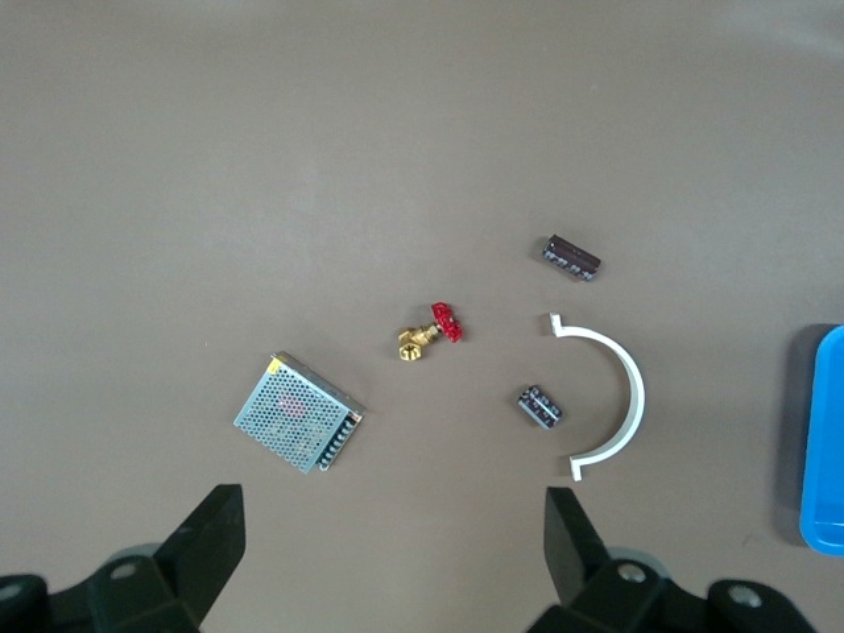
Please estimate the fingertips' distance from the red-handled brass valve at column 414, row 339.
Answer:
43.3 cm
